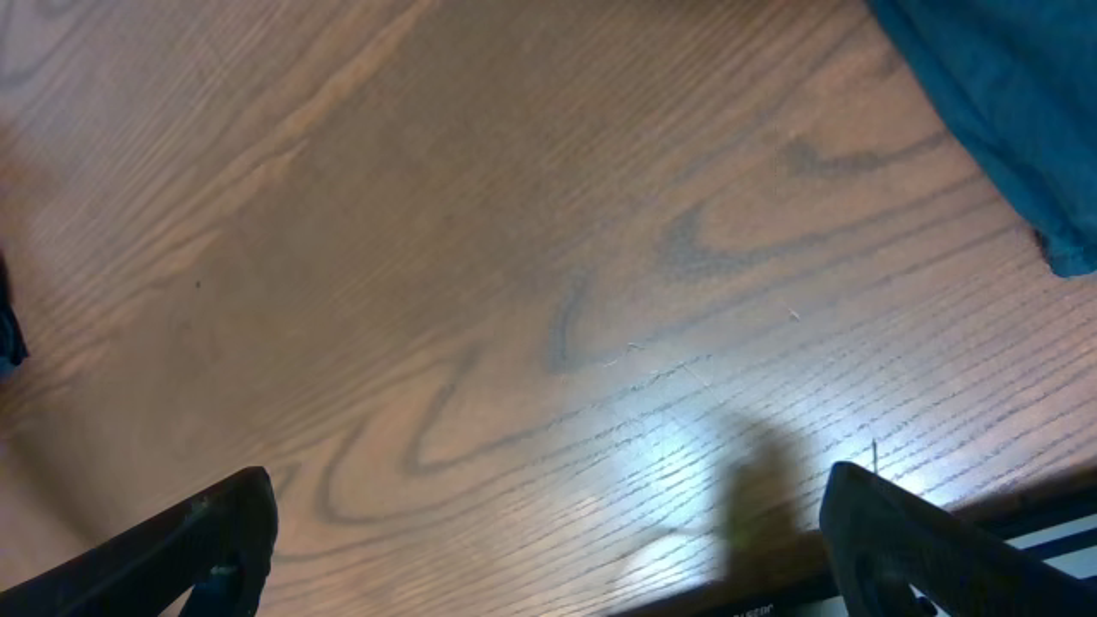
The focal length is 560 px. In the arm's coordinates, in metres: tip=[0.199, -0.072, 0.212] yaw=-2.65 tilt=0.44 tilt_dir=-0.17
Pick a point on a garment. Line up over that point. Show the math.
Garment: pixel (1000, 53)
Going straight down, the gripper lands at: (687, 307)
Offset right in the picture: about 0.123 m
Offset up in the picture: about 0.118 m
Picture right, in the arm's axes = (cos(yaw), sin(yaw)) = (cos(-2.65), sin(-2.65)) = (-0.882, -0.472)
Picture up, in the arm's axes = (-sin(yaw), cos(yaw)) = (0.472, -0.882)
Move = offset right * picture right + offset up * picture up = 0.123 * (-0.882, -0.472) + 0.118 * (0.472, -0.882) = (-0.053, -0.162) m
Target = tip + move = (0.199, -0.072) + (-0.053, -0.162) = (0.146, -0.234) m
Length of the move = sqrt((-0.053)^2 + (-0.162)^2) = 0.170 m
Lined up before the move (within 0.02 m)? 0.170 >= 0.02, so no
